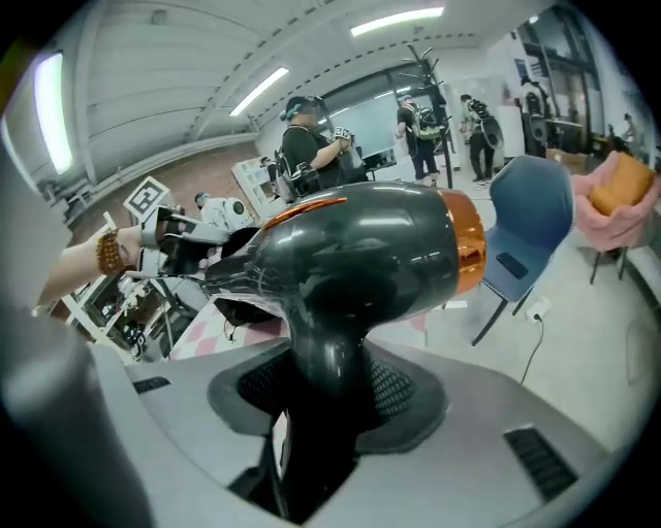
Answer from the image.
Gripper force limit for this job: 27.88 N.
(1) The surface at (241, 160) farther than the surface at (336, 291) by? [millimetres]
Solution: about 2986 mm
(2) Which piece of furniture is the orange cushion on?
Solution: The pink armchair.
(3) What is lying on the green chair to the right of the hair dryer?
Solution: The chair is blue; a dark, flat object is on it.
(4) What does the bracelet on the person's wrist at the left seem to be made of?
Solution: Beads, possibly wooden.
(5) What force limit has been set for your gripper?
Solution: 27.88 N.
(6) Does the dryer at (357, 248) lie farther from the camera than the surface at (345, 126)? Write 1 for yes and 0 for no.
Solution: 0
